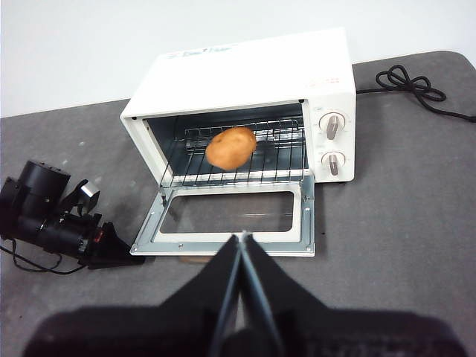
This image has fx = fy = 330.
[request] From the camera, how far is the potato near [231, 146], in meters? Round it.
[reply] 0.53 m
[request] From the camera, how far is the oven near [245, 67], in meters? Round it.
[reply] 0.55 m
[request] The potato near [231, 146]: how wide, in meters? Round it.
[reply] 0.06 m
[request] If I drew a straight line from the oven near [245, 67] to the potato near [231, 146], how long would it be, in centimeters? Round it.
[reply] 14 cm
